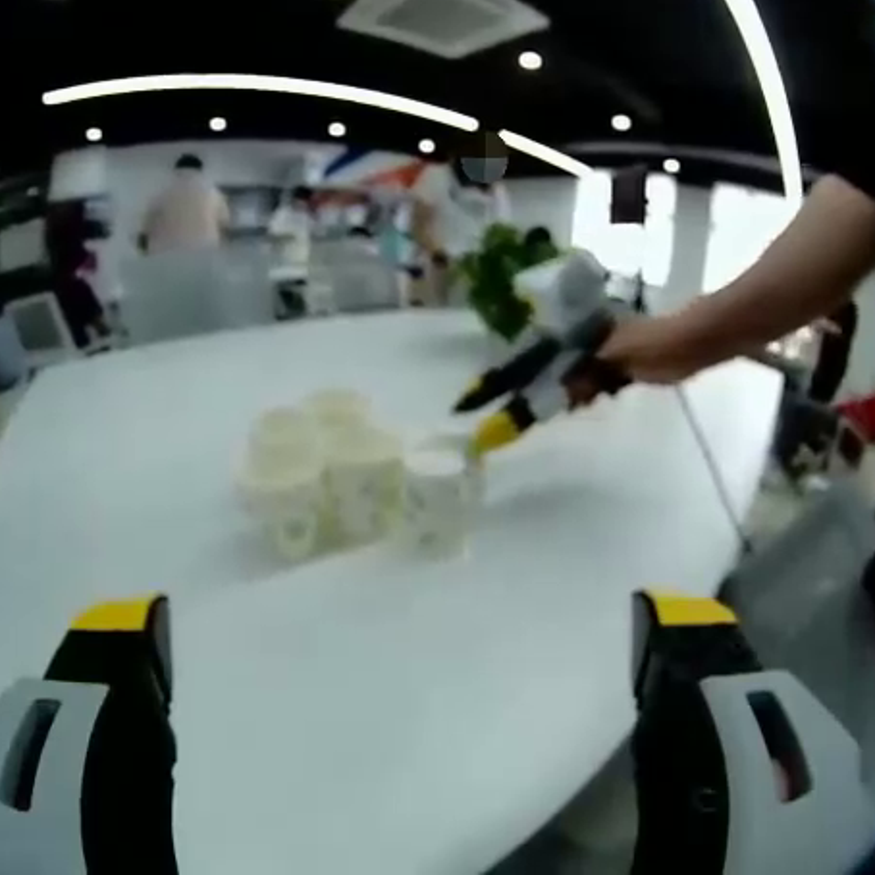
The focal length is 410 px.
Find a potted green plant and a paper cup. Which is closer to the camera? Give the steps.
Potted green plant: pixel (488, 268), depth ~ 79.8 cm
Paper cup: pixel (363, 455), depth ~ 32.5 cm
Comparison: 32.5 < 79.8
Closer to the camera: paper cup
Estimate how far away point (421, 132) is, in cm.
506.1
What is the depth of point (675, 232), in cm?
397.2
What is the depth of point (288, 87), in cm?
269.5
